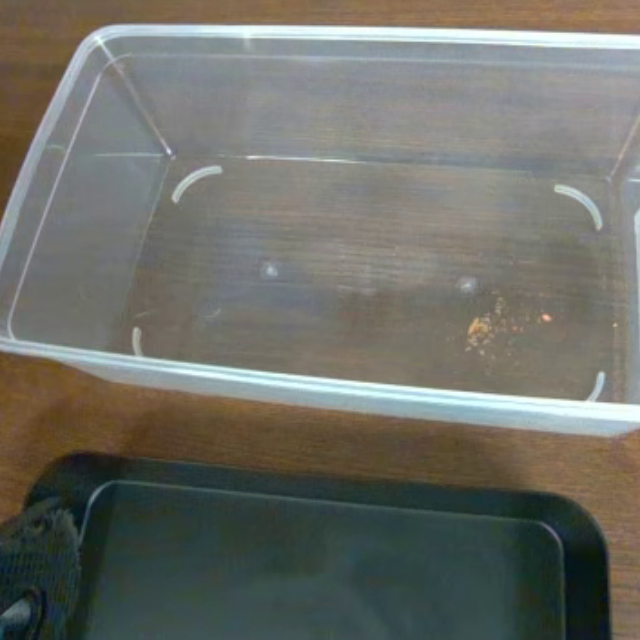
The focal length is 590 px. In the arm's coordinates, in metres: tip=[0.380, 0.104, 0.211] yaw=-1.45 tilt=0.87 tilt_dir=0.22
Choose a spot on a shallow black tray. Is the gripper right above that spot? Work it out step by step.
Shallow black tray: pixel (234, 555)
Going straight down, the gripper lands at: (416, 558)
Gap right in the picture ≈ -0.093 m
Gap up in the picture ≈ 0.000 m
Picture right, in the arm's axes = (cos(yaw), sin(yaw)) = (cos(-1.45), sin(-1.45)) = (0.121, -0.993)
Picture up, in the arm's axes = (-sin(yaw), cos(yaw)) = (0.993, 0.121)
Move = gap right · picture right + gap up · picture up = -0.093 · (0.121, -0.993) + 0.000 · (0.993, 0.121) = (-0.011, 0.092) m
Target = tip + move = (0.380, 0.104) + (-0.011, 0.092) = (0.369, 0.196) m
Length of the move = √((-0.011)² + 0.092²) = 0.093 m
Lined up (within 0.02 m)? 0.093 ≥ 0.02, so no
